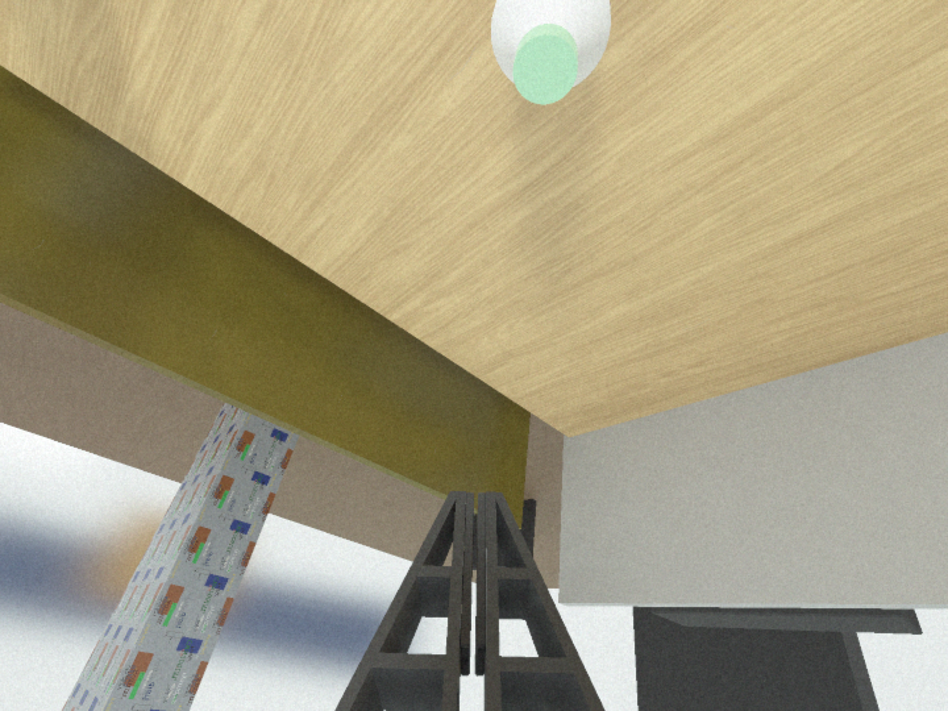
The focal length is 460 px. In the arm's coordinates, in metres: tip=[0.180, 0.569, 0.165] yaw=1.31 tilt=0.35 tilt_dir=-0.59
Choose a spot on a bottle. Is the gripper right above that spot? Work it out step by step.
Bottle: at (549, 44)
Spot straight below the gripper: (534, 85)
Error right in the image ≈ 0.005 m
Error up in the image ≈ 0.028 m
Image right, in the arm's axes = (cos(yaw), sin(yaw)) = (cos(1.31), sin(1.31)) = (0.258, 0.966)
Image up, in the arm's axes = (-sin(yaw), cos(yaw)) = (-0.966, 0.258)
Move = error right · image right + error up · image up = 0.005 · (0.258, 0.966) + 0.028 · (-0.966, 0.258) = (-0.026, 0.012) m
Goal = tip + move = (0.180, 0.569) + (-0.026, 0.012) = (0.154, 0.581) m
Distance to move = √((-0.026)² + 0.012²) = 0.029 m
Lined up (within 0.02 m)? 0.029 ≥ 0.02, so no
